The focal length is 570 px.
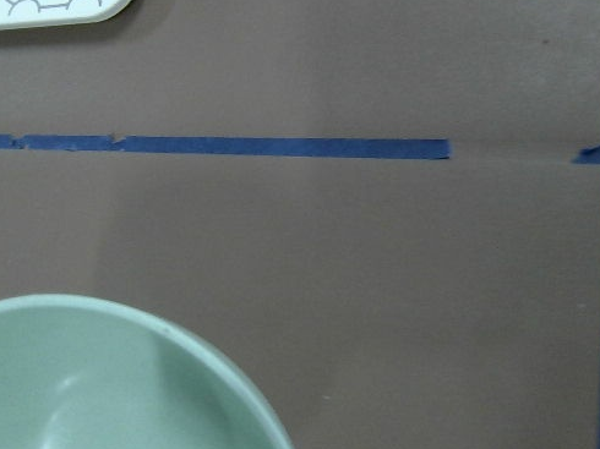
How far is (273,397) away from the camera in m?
0.281

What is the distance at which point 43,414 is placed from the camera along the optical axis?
0.614 ft

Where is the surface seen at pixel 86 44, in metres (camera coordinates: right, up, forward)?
(-0.135, 0.114, 0.353)

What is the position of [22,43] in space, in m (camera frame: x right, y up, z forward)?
(-0.186, 0.122, 0.372)

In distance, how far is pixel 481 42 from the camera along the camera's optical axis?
0.909 ft

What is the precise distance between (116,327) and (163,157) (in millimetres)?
161

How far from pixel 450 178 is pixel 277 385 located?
132mm

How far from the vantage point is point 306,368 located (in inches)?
10.95

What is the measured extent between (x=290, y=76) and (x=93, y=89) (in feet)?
0.424

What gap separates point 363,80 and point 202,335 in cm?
15.7

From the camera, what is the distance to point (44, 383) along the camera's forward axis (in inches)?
7.26

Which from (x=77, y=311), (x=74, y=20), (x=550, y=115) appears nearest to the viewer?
(x=77, y=311)

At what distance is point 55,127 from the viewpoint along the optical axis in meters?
0.351

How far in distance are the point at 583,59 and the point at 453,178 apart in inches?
2.98

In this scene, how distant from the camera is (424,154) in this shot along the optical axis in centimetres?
27.7

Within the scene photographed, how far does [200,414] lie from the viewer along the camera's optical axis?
0.607 feet

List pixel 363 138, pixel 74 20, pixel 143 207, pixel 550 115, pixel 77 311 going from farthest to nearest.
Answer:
pixel 74 20
pixel 143 207
pixel 363 138
pixel 550 115
pixel 77 311

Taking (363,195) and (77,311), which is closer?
(77,311)

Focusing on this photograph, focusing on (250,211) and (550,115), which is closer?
(550,115)

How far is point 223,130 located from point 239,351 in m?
0.121

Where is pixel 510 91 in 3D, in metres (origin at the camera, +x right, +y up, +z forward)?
(0.097, 0.062, 0.270)

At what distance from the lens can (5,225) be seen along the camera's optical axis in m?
0.352

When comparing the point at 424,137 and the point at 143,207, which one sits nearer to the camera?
the point at 424,137
